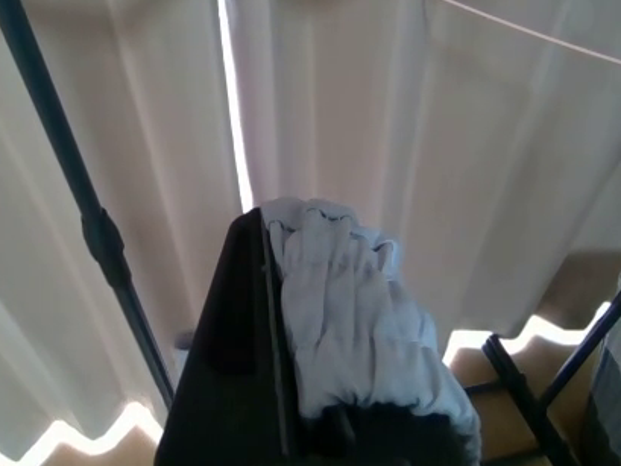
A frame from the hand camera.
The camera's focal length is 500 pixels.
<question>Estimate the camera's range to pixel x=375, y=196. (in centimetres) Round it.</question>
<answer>76 centimetres.</answer>
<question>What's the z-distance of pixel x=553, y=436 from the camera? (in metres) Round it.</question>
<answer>1.12 metres.</answer>
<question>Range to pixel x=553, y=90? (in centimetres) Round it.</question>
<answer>72 centimetres.</answer>
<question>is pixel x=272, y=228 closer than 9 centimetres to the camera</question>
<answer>No.</answer>
